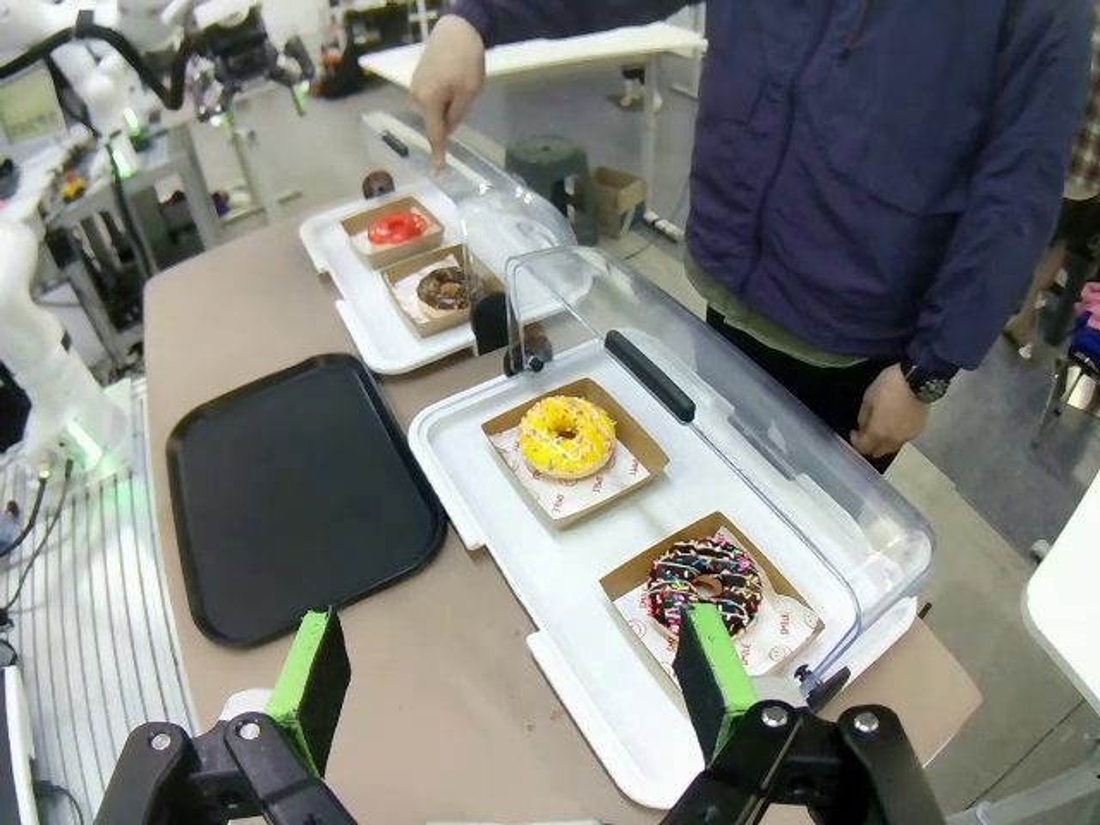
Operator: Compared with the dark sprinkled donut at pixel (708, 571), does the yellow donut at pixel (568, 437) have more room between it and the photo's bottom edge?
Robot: Yes.
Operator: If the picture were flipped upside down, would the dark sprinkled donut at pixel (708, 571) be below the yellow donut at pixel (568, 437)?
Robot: No.
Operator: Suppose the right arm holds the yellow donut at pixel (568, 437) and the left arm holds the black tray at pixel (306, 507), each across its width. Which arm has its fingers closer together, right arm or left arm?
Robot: Right arm.
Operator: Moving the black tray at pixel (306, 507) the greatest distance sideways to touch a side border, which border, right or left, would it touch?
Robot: Right.
